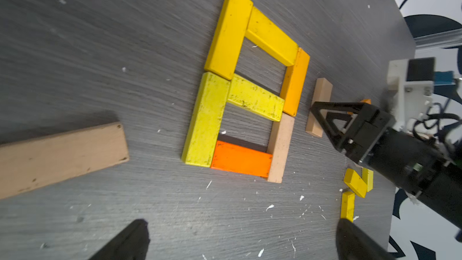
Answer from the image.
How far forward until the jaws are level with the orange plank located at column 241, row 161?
Moving straight along its axis, the tool tip reaches the level of the orange plank located at column 241, row 161 after 122 mm.
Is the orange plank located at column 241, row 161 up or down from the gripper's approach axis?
To aim directly at the orange plank located at column 241, row 161, the end effector must shift, in its own frame, down.
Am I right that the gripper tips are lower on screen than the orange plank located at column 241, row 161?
Yes.
